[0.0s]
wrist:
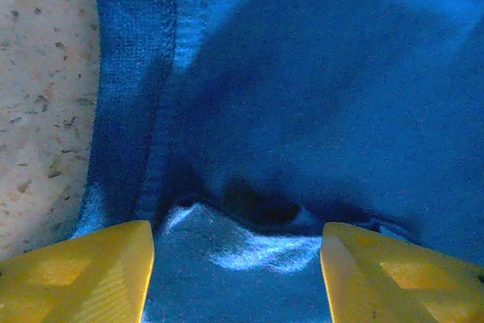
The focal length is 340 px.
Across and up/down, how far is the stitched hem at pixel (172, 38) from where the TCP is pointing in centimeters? Left by 1.5 cm, up by 5.3 cm.
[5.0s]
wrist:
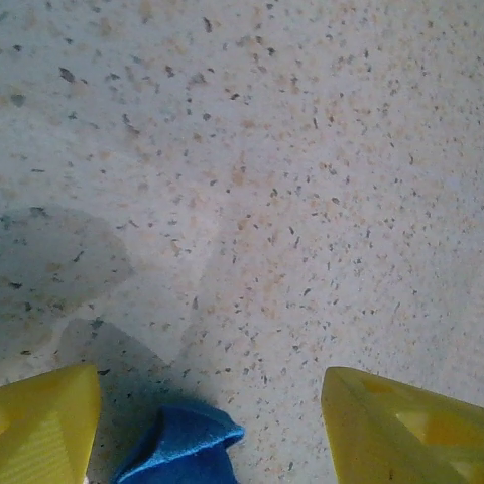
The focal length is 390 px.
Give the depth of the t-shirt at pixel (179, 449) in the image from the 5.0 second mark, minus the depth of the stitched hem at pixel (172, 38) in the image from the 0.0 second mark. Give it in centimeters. 4.0 cm.
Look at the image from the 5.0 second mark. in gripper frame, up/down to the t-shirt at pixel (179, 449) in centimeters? Down by 3.7 cm.
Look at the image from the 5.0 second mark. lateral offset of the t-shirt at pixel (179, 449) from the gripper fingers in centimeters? Left by 0.9 cm.
